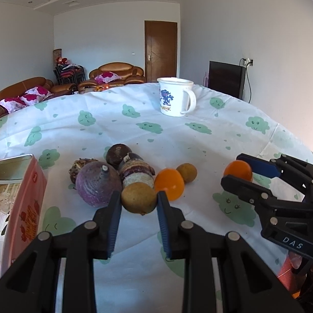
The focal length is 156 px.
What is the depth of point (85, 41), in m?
3.202
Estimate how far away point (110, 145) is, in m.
0.283
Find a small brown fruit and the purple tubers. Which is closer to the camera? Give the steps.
Small brown fruit: pixel (186, 172), depth ~ 19.3 cm
Purple tubers: pixel (98, 183), depth ~ 14.8 cm
Compare the depths: 14.8 < 19.3
Closer to the camera: purple tubers
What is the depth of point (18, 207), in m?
0.115
